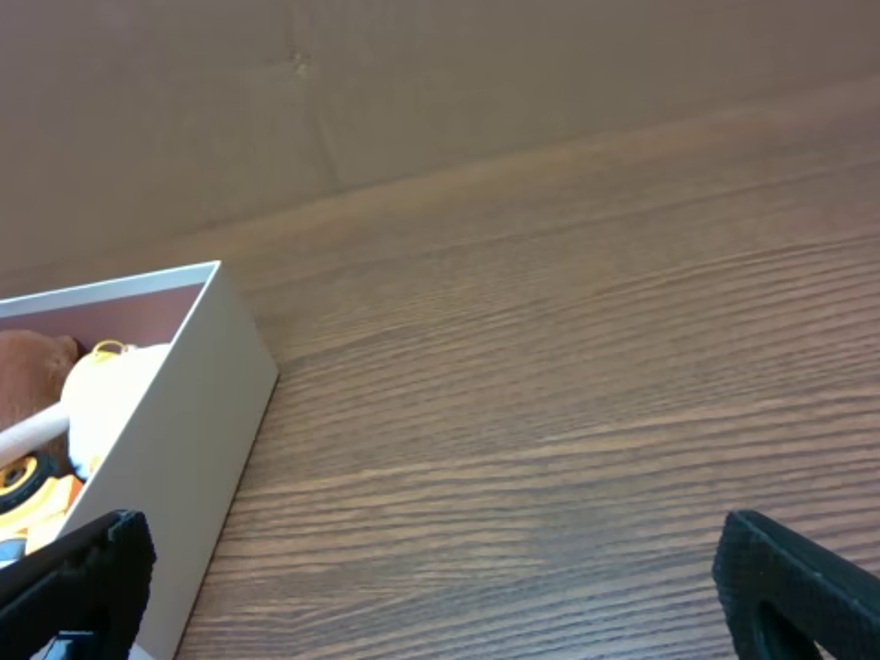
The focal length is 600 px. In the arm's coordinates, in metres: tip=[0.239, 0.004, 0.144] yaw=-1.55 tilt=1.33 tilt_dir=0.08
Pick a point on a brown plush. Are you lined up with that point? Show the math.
Brown plush: at (10, 376)
Spot straight below the gripper: below the picture
Offset right in the picture ≈ -0.254 m
Offset up in the picture ≈ 0.182 m
Picture right, in the arm's axes = (cos(yaw), sin(yaw)) = (cos(-1.55), sin(-1.55)) = (0.021, -1.000)
Picture up, in the arm's axes = (-sin(yaw), cos(yaw)) = (1.000, 0.021)
Move = offset right · picture right + offset up · picture up = -0.254 · (0.021, -1.000) + 0.182 · (1.000, 0.021) = (0.177, 0.258) m
Goal = tip + move = (0.239, 0.004) + (0.177, 0.258) = (0.416, 0.262) m
Length of the move = √(0.177² + 0.258²) = 0.313 m
Lined up (within 0.02 m)? 0.313 ≥ 0.02, so no
